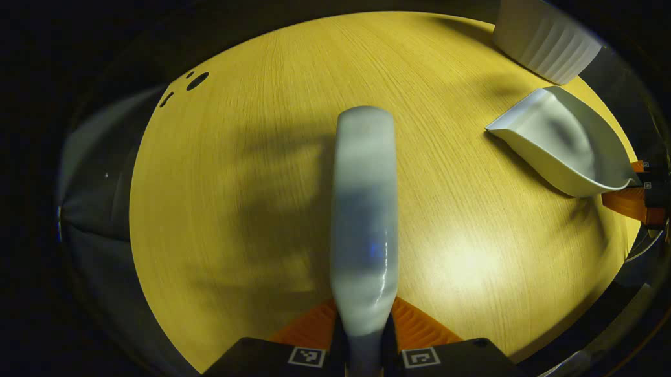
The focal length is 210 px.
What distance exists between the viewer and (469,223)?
13.4 centimetres

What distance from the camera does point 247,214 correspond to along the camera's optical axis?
16.7 centimetres

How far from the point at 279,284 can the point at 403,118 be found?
191mm

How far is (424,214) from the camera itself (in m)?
0.143

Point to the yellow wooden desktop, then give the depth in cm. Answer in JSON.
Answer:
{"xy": [258, 174], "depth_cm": 17.4}

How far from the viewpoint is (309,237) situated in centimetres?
15.3

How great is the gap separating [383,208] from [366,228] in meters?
0.014

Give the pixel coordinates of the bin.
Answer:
[547,33]

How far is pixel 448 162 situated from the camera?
0.150 m

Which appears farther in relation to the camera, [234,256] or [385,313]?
[234,256]

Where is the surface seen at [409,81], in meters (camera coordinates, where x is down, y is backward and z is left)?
(-0.129, -0.179, -0.071)

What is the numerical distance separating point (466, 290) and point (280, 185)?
180 mm

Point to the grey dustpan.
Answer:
(563,142)

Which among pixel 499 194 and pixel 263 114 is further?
pixel 263 114

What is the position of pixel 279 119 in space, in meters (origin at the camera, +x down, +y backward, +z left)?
(-0.076, -0.185, 0.055)

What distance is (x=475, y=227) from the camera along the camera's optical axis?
132 mm

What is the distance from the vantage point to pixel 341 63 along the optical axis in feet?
0.648

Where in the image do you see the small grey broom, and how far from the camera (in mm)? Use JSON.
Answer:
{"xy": [364, 213], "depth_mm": 99}

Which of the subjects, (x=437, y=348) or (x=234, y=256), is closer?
(x=437, y=348)

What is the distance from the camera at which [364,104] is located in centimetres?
17.6

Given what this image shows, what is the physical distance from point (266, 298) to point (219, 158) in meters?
0.157
